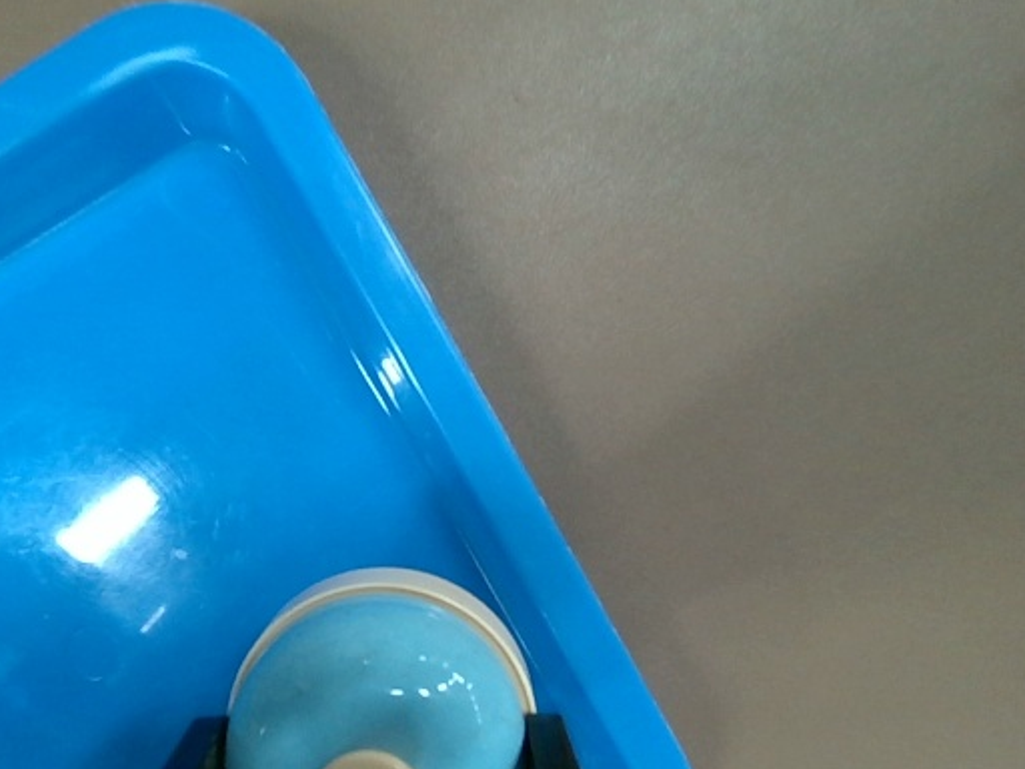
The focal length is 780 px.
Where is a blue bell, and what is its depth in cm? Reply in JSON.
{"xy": [375, 753], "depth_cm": 12.4}
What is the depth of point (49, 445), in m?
0.222
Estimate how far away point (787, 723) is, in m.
0.234
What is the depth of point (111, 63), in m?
0.180
